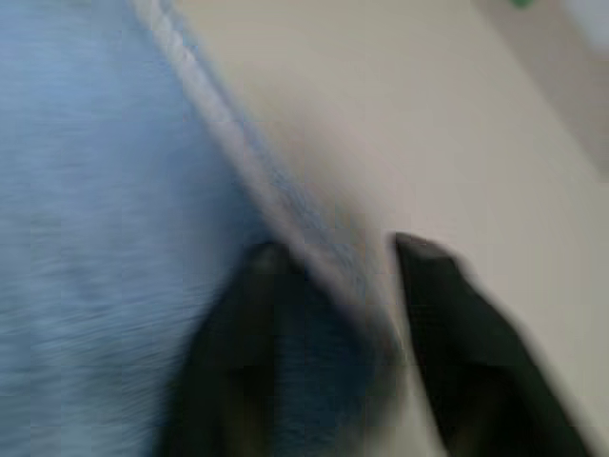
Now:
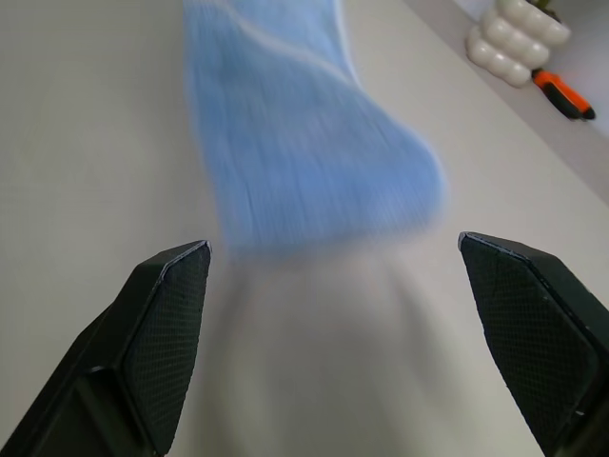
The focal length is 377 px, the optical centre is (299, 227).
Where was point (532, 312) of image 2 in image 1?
on the gripper
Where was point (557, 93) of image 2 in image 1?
out of view
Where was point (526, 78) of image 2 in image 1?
out of view
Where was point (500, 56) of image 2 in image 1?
out of view
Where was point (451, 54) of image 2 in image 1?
out of view
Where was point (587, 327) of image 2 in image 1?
on the gripper
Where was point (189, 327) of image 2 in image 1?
on the gripper
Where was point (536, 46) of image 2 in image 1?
out of view
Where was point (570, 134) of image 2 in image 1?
out of view
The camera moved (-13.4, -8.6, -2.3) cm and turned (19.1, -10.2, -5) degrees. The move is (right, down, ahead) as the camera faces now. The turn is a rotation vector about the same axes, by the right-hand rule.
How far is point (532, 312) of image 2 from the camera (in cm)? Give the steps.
Match in image 1: it moves with the camera, so can't triangulate
Depth by eye ~ 7.2 cm
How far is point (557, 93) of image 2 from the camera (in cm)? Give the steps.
Match in image 1: out of view, so can't triangulate
Depth by eye ~ 49.1 cm
